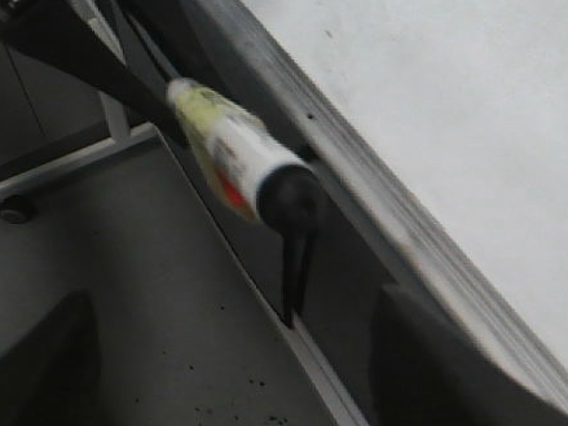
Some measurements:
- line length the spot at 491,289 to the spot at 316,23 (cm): 13.9
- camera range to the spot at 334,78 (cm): 28.2
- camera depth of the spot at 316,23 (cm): 29.0
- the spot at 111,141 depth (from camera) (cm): 129.6
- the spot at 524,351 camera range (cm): 22.5
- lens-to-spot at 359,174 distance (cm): 26.5
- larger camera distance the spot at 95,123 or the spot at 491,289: spot at 95,123
